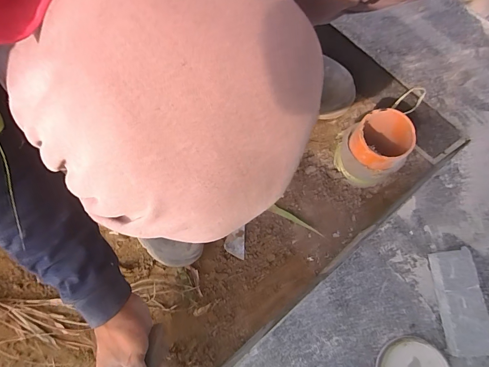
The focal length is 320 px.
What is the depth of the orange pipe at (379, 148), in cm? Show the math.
Edges: (340, 172), (410, 120)
True span ≈ 14.0 cm
Apparent span = sqrt((410 - 340)^2 + (172 - 120)^2) = 87 px
Depth = focal length * true span / apparent span = 320 * 14.0 / 87 = 51.5 cm
